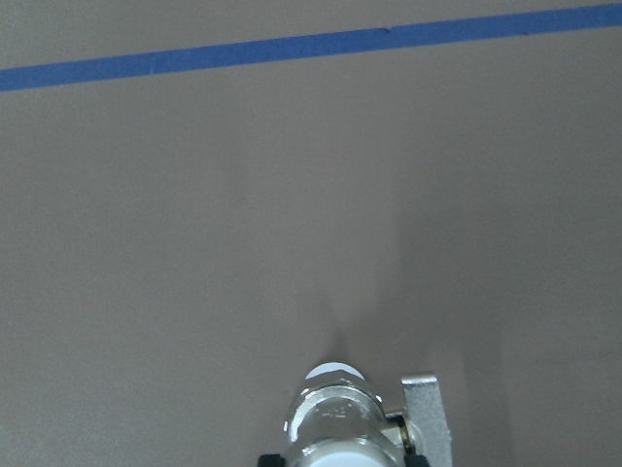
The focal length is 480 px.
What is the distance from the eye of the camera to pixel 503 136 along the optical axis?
22.9 cm

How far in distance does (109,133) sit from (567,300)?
237 mm

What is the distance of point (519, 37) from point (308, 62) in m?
0.103

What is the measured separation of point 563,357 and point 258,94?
197mm

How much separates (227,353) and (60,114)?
141 millimetres

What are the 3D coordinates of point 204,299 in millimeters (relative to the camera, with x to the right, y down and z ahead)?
(-70, 31, 231)

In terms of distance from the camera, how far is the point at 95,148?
22.8 centimetres

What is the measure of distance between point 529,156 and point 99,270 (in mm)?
216

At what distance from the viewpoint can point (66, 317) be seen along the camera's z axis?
0.757 ft

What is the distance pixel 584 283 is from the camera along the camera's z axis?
23.3 centimetres

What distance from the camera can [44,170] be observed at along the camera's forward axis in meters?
0.228

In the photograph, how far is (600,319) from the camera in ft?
0.768

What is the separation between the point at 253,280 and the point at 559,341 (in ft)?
0.504

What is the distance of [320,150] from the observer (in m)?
0.229

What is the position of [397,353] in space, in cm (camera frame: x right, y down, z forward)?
(2.4, 5.8, 23.3)

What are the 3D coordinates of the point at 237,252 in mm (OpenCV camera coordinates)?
(-54, 9, 230)

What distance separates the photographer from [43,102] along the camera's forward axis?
0.744 feet

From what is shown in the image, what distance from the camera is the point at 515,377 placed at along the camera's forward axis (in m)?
0.234
